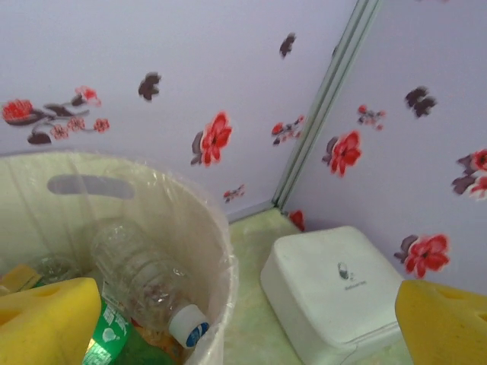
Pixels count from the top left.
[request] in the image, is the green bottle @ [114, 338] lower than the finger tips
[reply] yes
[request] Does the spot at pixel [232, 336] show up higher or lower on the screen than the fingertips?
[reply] lower
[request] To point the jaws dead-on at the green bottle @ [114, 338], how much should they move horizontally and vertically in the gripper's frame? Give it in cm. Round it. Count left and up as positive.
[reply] (+10, -14)
